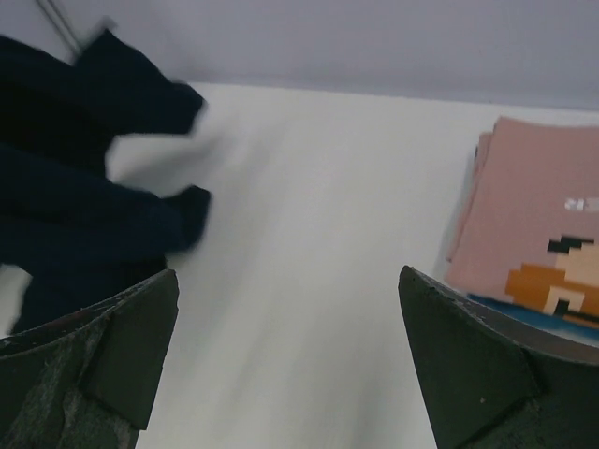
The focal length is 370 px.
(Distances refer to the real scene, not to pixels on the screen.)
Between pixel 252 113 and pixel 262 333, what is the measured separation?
401 millimetres

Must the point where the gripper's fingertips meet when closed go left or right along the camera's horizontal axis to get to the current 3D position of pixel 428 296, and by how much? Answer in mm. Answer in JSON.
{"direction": "right", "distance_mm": 46}

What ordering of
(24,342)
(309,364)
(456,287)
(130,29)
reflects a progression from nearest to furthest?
(24,342), (456,287), (309,364), (130,29)

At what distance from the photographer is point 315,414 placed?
32.0cm

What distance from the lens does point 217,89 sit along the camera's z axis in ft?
2.339

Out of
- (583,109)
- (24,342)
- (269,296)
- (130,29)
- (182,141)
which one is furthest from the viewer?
(130,29)

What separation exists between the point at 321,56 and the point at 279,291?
412mm

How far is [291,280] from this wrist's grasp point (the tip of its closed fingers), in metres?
0.264

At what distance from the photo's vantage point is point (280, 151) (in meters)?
0.554

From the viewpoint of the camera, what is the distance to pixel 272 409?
330 millimetres

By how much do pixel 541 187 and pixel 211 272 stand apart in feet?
1.159

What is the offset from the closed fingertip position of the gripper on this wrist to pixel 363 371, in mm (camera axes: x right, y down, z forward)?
(62, 112, 185)

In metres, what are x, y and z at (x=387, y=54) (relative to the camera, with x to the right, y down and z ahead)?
(0.136, -0.265, 0.558)

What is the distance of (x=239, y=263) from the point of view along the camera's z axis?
441 millimetres

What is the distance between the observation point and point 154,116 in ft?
1.436

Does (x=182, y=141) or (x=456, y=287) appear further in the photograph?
(x=182, y=141)

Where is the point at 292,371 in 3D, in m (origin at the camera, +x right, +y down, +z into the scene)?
(-0.007, 0.137, 0.348)

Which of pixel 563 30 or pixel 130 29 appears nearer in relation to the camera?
pixel 563 30

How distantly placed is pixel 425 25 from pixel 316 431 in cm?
52.1

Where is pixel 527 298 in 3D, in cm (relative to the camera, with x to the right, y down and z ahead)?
(17.3, 5.4, 27.5)

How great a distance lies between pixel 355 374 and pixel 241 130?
16.94 inches

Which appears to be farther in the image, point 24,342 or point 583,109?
point 583,109

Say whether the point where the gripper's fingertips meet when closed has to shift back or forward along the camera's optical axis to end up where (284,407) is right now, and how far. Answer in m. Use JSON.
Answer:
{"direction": "forward", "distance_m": 0.180}

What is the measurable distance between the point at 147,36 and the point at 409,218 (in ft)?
2.137

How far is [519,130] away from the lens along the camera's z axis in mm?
374

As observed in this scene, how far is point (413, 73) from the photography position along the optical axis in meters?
0.565

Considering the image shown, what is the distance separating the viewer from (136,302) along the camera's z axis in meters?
0.107
